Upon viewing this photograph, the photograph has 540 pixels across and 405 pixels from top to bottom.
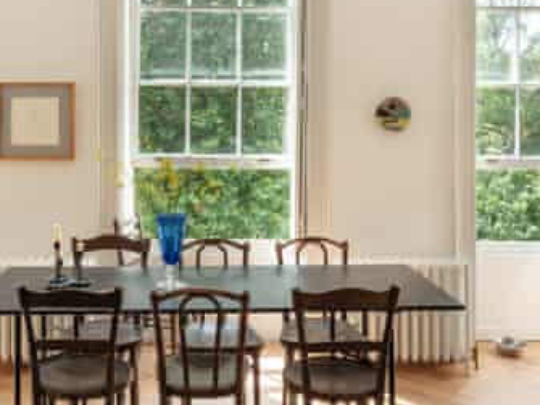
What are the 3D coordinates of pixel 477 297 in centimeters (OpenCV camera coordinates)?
(145, 66, 541)

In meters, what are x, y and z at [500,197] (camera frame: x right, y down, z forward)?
(1.66, -0.05, 5.54)

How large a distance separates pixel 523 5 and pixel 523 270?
1.90 meters

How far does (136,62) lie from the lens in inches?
189

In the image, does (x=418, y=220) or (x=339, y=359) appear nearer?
(x=339, y=359)

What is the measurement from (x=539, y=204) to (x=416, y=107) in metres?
1.43

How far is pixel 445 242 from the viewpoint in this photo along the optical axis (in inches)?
190

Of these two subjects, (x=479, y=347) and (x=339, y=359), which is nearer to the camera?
(x=339, y=359)

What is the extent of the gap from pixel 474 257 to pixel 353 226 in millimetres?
788

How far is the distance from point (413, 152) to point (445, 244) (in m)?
0.63

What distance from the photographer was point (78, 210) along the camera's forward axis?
4.55 meters

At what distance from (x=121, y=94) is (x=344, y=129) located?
1.47 m

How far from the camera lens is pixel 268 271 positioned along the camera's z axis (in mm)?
3831

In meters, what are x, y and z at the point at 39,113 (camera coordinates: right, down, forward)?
(-1.50, -0.58, 4.45)

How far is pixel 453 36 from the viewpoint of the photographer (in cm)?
473

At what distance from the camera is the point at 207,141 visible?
16.2 feet

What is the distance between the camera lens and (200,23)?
15.9 feet

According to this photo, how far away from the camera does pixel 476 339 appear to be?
503 centimetres

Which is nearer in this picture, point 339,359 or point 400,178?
point 339,359

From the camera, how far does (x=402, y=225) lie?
480 cm

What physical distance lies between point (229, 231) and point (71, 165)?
1.19 meters
